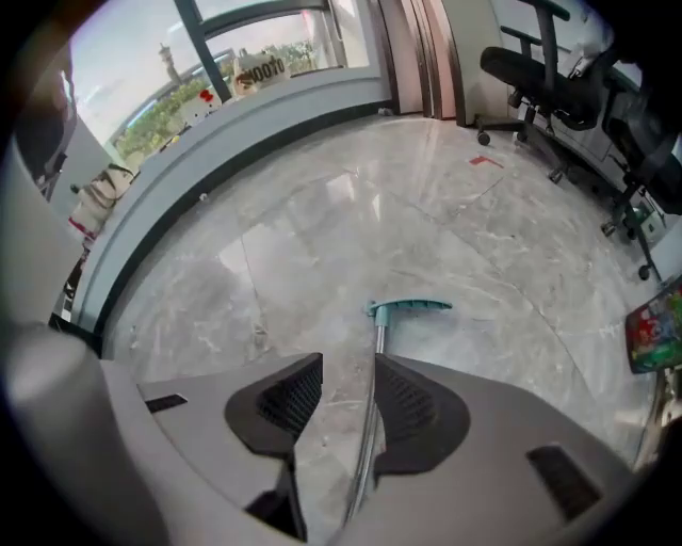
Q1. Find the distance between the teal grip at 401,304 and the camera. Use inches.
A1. 9.0

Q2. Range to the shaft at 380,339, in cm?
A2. 21.5

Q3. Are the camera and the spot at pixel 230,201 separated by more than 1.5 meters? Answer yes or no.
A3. no

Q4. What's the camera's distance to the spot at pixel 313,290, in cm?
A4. 29.9

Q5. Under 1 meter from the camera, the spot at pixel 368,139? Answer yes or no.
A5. yes

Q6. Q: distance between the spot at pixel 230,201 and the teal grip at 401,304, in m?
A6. 0.812

